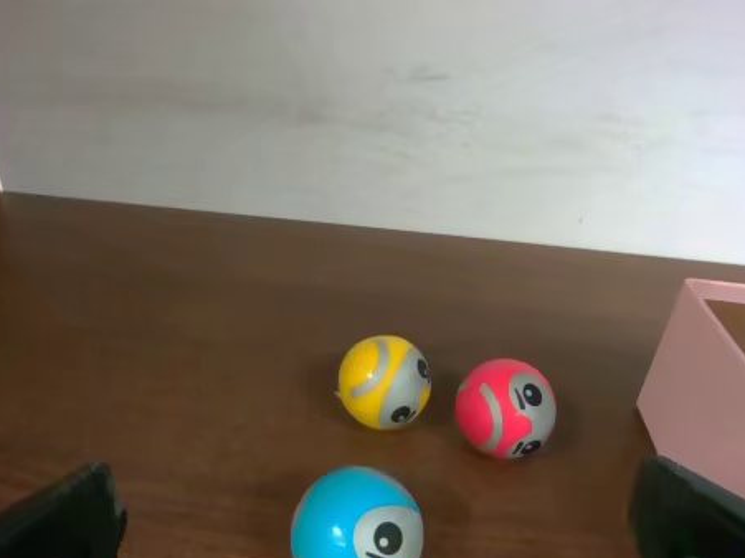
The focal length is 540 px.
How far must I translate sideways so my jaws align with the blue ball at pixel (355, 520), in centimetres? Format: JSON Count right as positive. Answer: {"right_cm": -1.1}
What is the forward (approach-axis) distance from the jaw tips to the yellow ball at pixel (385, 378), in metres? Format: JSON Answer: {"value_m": 0.196}
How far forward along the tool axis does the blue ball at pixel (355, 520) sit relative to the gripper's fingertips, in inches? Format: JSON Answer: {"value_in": 3.4}
